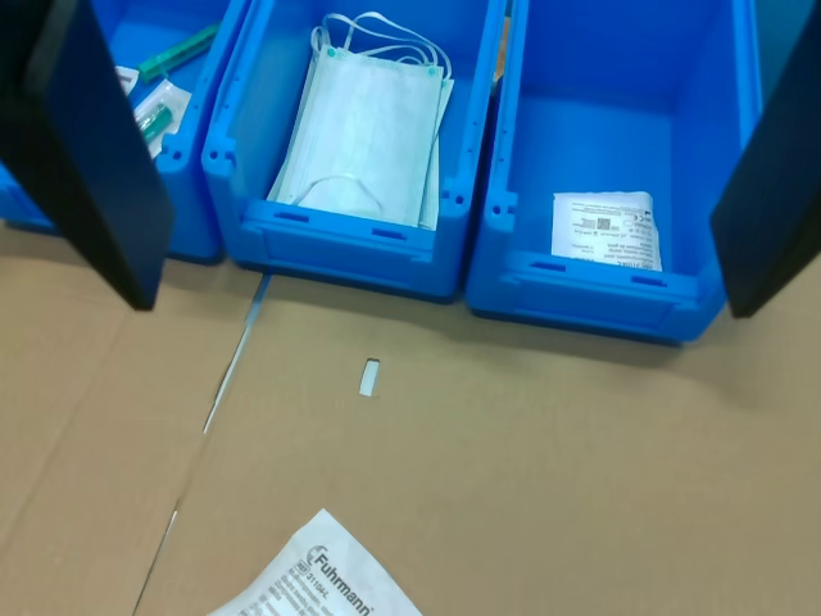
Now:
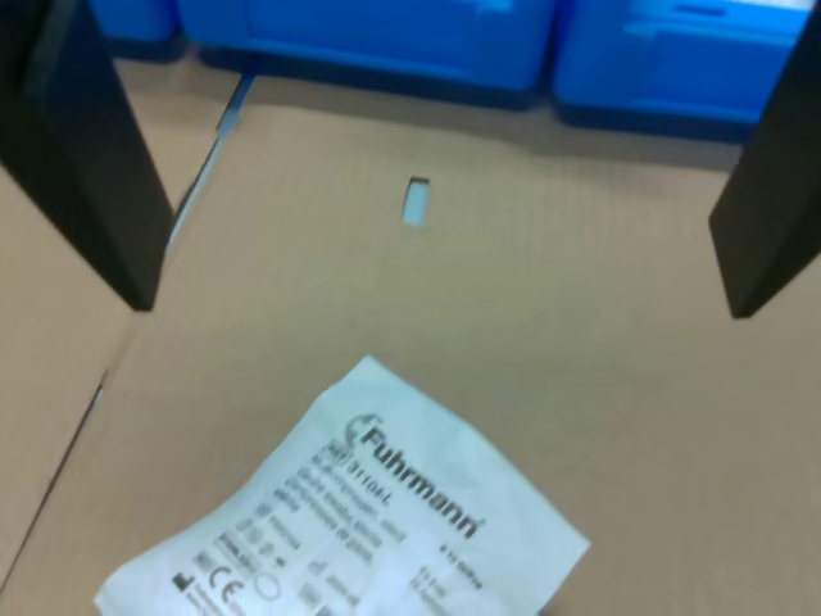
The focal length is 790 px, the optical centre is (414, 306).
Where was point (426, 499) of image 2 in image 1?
[345, 595]
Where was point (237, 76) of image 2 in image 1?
[260, 275]
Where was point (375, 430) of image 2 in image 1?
[322, 555]
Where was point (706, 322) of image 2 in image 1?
[539, 471]
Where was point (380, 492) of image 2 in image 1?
[322, 590]
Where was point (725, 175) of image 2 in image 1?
[576, 359]
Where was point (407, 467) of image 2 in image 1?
[337, 577]
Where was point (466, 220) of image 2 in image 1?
[400, 392]
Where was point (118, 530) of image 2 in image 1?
[185, 599]
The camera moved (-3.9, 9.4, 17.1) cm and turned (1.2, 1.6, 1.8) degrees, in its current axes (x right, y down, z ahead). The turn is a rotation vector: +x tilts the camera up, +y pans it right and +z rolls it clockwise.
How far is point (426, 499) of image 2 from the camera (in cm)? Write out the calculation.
Same point in image 1: (345, 595)
Lens distortion: small
Corrected for the turn = (345, 595) rotated by (-1.2, -1.6, -1.8) degrees = (332, 617)
Shift in y = 617 - 499 = 118 px
Pixels from centre = 617 - 306 = 311 px
Depth = (focal length · move down - pixels from centre · move ahead) / shift = (790 · 9.4 - 311 · 17.1) / 118 = (7426 - 5318.1) / 118 = 2107.9 / 118 = 17.9 cm
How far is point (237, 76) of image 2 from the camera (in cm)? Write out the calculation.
Same point in image 1: (260, 275)
Lens distortion: small
Corrected for the turn = (260, 275) rotated by (-1.2, -1.6, -1.8) degrees = (236, 297)
Shift in y = 297 - 76 = 221 px
Pixels from centre = 297 - 306 = -9 px
Depth = (focal length · move down - pixels from centre · move ahead) / shift = (790 · 9.4 - (-9) · 17.1) / 221 = (7426 - (-153.9)) / 221 = 7579.9 / 221 = 34.3 cm
